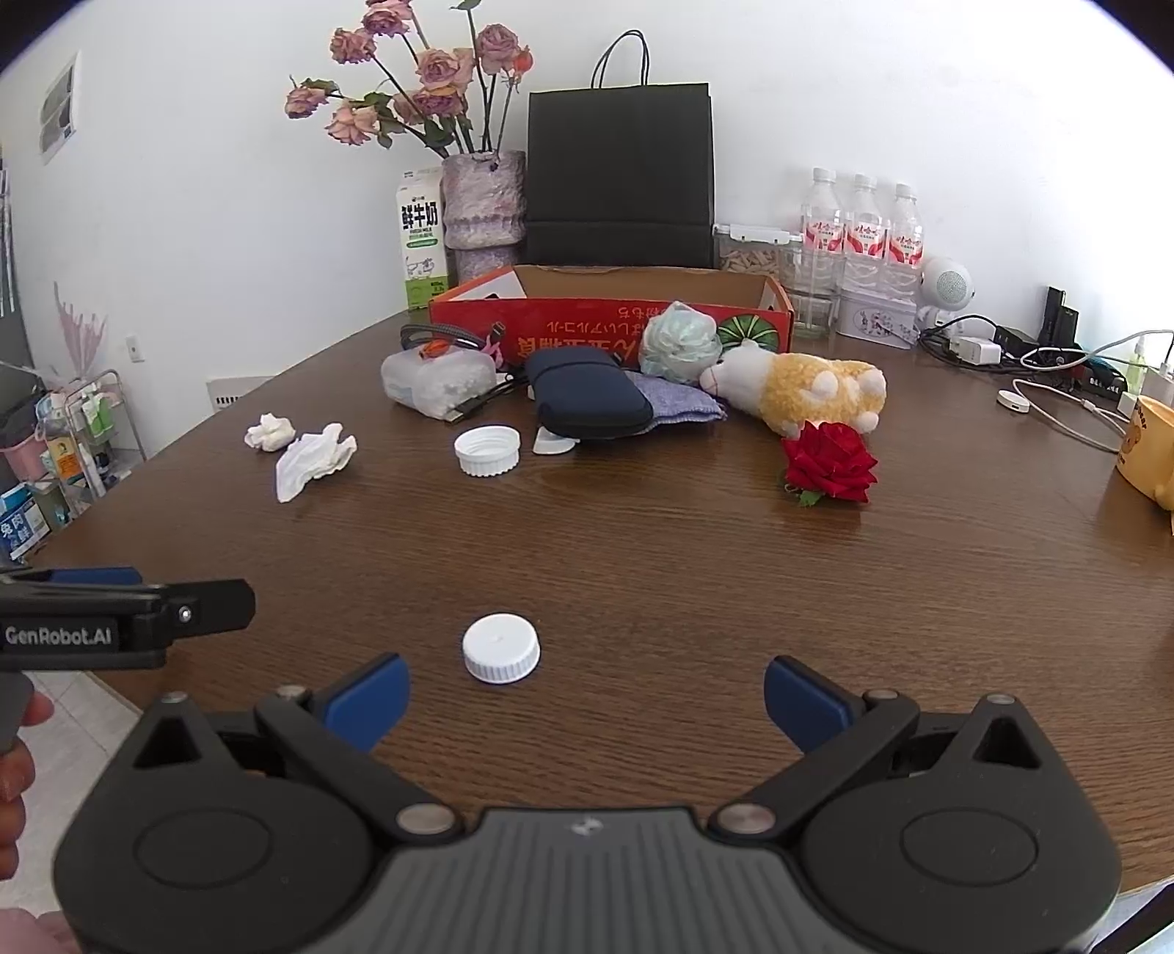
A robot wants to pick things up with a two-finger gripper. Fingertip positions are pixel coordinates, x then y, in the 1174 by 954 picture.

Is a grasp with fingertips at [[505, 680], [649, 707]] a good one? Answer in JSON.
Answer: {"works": false, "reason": "finger_hits_object"}

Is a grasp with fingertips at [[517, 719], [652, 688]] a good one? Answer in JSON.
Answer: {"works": false, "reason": "misses"}

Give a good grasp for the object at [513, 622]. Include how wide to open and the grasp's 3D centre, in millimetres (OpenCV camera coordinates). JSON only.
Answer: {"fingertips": [[440, 665], [564, 641]], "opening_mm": 50, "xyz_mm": [-35, 49, 209]}

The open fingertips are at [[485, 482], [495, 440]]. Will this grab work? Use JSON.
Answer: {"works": true}

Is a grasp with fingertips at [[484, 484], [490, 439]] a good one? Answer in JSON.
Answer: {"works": true}

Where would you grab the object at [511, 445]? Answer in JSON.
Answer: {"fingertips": [[445, 463], [528, 468]]}

